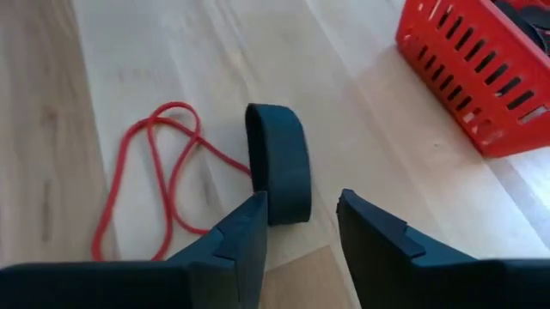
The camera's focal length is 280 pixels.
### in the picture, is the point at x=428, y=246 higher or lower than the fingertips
Lower

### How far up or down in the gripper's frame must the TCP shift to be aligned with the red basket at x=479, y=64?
Up 5.0 cm

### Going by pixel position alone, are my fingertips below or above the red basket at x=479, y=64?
Below

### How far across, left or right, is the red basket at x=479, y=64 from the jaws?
Right 7.8 cm

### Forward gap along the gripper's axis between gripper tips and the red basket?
3.4 cm

